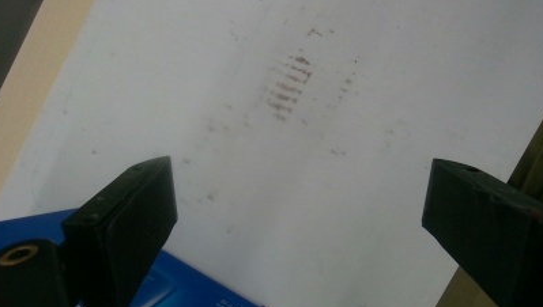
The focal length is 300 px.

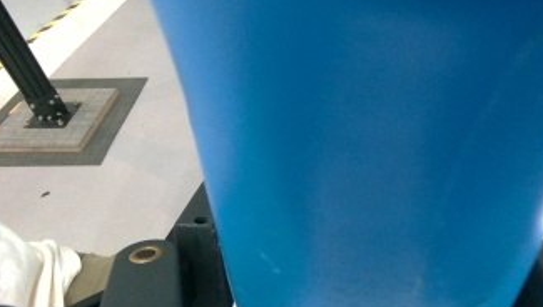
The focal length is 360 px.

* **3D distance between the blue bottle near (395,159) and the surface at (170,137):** 62.5 inches
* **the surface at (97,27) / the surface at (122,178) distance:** 60.5 inches
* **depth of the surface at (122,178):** 55.4 inches
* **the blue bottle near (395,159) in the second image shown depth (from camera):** 1.6 inches
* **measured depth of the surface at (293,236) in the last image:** 2.1 inches
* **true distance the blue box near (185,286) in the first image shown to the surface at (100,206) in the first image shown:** 10.5 inches
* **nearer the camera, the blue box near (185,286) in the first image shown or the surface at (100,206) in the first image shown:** the surface at (100,206) in the first image shown
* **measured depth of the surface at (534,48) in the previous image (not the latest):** 11.5 inches
